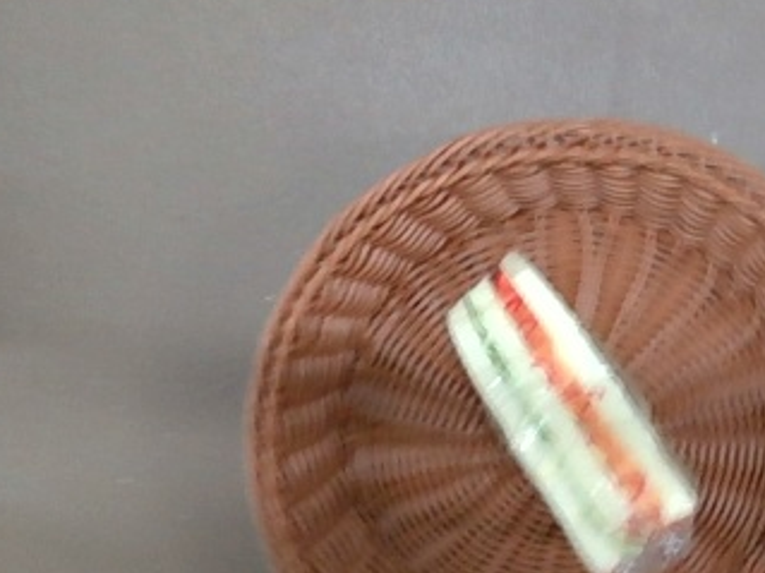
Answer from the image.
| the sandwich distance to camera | 37 centimeters. |
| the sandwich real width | 5 centimeters. |
